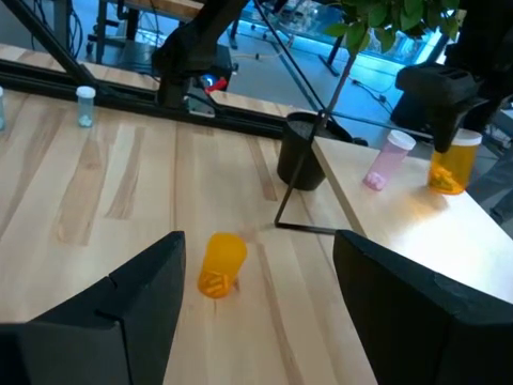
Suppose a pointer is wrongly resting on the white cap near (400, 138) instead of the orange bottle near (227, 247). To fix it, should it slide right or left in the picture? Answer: left
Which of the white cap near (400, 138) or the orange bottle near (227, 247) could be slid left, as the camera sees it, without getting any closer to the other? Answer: the orange bottle
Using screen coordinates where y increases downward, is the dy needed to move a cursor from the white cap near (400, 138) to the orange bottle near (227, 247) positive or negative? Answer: positive
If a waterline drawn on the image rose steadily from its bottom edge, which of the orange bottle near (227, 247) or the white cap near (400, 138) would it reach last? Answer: the white cap
